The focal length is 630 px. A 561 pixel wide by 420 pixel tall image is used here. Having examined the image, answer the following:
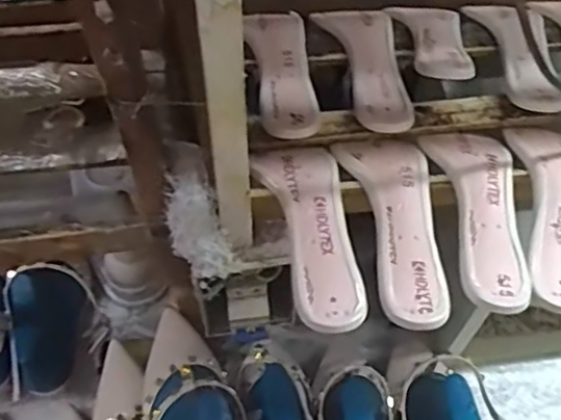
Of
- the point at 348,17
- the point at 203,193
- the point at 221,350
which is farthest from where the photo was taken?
the point at 221,350

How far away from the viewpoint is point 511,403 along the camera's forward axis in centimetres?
75.4

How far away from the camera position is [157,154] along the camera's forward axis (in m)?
0.50

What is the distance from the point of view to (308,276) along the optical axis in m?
0.46

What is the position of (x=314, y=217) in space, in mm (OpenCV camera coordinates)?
(27, 6, 496)

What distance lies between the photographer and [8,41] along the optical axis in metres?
0.69

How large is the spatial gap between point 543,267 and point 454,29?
0.862 ft

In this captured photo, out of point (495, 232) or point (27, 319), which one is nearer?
point (495, 232)

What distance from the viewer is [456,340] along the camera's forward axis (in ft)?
2.29

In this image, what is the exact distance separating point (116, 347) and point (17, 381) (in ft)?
0.37

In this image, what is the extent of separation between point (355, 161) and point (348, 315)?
0.15m

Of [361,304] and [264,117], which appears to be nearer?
[361,304]

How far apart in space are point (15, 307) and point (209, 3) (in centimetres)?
50.3

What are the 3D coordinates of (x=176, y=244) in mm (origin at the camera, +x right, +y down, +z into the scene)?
(-86, 29, 527)

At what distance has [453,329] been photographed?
0.71 m

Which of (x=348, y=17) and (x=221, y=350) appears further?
(x=221, y=350)

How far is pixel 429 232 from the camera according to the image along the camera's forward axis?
19.47 inches

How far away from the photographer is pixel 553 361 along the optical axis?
30.54 inches

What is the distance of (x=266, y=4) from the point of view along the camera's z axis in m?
0.64

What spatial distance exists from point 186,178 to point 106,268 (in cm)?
31.0

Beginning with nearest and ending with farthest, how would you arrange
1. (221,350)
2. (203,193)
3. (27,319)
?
(203,193), (27,319), (221,350)

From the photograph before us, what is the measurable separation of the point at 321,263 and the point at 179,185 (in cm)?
13.3

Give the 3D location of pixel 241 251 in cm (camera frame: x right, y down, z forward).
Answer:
(-3.2, 3.4, 52.5)
